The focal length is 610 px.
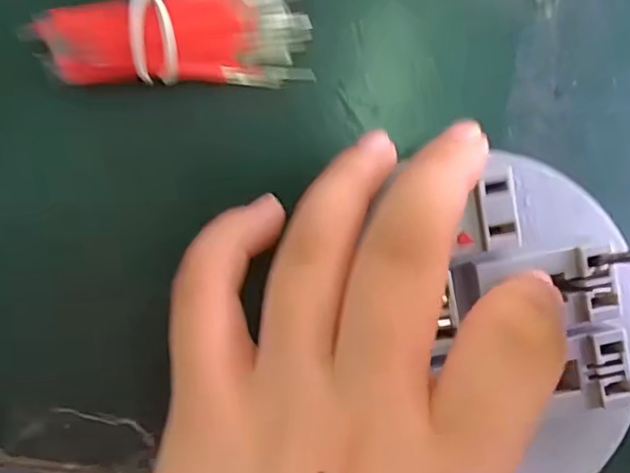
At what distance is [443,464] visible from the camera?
0.376 ft

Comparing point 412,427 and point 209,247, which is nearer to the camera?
point 412,427

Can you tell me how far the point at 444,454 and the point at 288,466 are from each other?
3.1 centimetres

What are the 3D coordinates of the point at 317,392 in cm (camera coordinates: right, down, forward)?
(0.1, 3.2, 12.5)

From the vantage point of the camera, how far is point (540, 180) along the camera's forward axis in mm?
168

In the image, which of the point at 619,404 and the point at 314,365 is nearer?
the point at 314,365

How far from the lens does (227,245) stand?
0.148 metres

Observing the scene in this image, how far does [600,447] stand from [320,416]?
0.305 ft

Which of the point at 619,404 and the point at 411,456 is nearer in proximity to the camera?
the point at 411,456

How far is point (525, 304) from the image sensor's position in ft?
0.387

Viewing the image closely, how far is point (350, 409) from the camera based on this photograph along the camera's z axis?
0.123m

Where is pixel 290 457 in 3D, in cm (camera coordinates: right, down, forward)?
(-0.5, 4.4, 12.2)

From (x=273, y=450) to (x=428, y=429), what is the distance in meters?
0.032

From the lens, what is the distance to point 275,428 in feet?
0.410

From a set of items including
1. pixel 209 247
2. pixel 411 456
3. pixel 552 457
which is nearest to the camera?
pixel 411 456

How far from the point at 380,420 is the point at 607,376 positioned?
7.8cm

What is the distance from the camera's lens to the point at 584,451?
0.168 meters

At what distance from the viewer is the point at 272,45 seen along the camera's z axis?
17.1 cm

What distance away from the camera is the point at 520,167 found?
0.168 metres

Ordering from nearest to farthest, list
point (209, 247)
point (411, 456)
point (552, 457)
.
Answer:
point (411, 456)
point (209, 247)
point (552, 457)

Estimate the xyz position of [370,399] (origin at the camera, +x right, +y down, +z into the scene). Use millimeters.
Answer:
(11, 33, 122)

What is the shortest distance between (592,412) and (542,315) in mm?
65

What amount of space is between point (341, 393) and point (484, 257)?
59 mm
